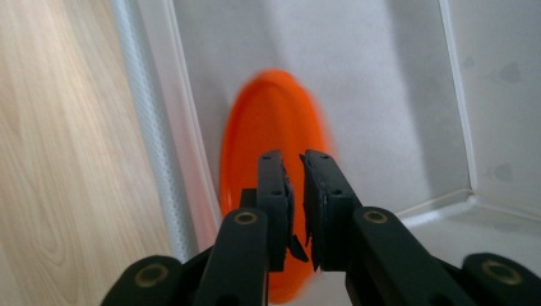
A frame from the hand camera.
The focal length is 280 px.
> Distance from the point at <254, 47> to the point at <384, 241>?
A. 11.4 cm B. 47.3 cm C. 23.3 cm
C
> Tell me which of the point at <60, 179> and the point at <461, 121> sits nearer to the lens.
A. the point at <60, 179> B. the point at <461, 121>
A
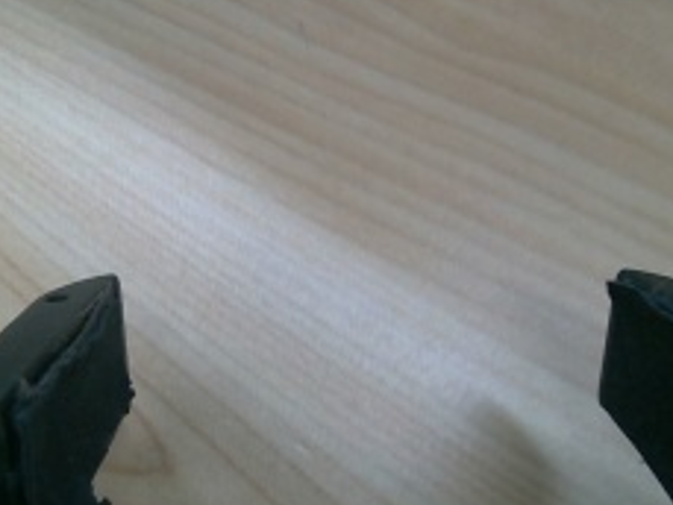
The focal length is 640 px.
> Distance from the point at <577, 424> to the point at <130, 447>?
A. 22.9 cm B. 38.3 cm C. 13.7 cm D. 8.2 cm
D
> Tell me which of the point at <295, 327> and the point at <54, 68> sits nearer to the lens.
A. the point at <54, 68> B. the point at <295, 327>
B
